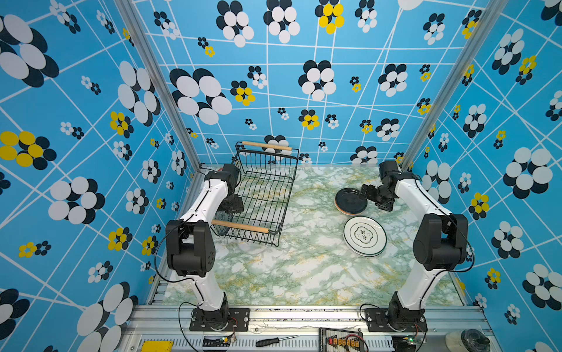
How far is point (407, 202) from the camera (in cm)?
62.8
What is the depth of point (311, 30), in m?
0.772
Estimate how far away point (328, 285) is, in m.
0.828
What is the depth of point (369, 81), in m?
0.907
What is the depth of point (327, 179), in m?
1.171
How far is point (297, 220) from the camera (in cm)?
100.7
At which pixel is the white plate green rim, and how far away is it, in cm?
(364, 235), 92.3 cm
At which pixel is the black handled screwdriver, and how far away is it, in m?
(275, 340), 0.712 m
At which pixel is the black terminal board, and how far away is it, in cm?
(331, 339), 69.9 cm
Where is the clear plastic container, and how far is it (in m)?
(465, 340), 0.627 m
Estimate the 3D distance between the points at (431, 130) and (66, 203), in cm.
137.4
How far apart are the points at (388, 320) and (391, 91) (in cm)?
89.7
